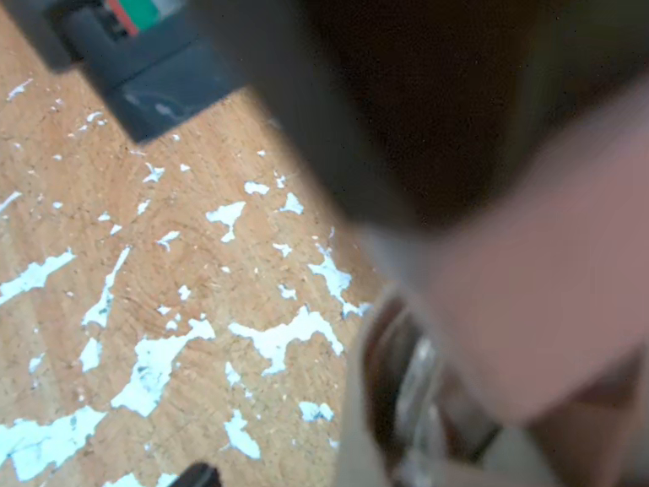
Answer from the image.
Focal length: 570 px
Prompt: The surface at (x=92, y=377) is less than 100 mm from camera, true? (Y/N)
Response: N.

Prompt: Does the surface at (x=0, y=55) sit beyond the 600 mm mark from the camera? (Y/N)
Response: N.

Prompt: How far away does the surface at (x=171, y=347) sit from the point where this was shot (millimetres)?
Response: Approximately 201 mm.

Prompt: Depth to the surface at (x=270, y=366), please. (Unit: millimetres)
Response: Approximately 200 mm.

